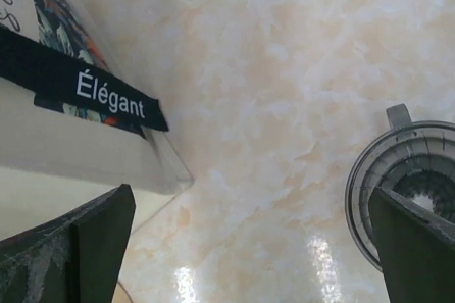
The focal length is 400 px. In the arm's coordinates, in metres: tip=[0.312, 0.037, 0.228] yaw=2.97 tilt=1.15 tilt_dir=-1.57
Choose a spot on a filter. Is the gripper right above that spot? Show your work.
Filter: pixel (441, 164)
Spot straight below the gripper: (340, 222)
Gap right in the image ≈ 0.080 m
Gap up in the image ≈ 0.037 m
Image right, in the arm's axes = (cos(yaw), sin(yaw)) = (cos(2.97), sin(2.97)) = (-0.985, 0.171)
Image up, in the arm's axes = (-sin(yaw), cos(yaw)) = (-0.171, -0.985)
Move = gap right · image right + gap up · image up = 0.080 · (-0.985, 0.171) + 0.037 · (-0.171, -0.985) = (-0.085, -0.023) m
Target = tip + move = (0.312, 0.037) + (-0.085, -0.023) = (0.227, 0.014) m
Length of the move = √((-0.085)² + (-0.023)²) = 0.088 m
Lined up (within 0.02 m)? 0.088 ≥ 0.02, so no
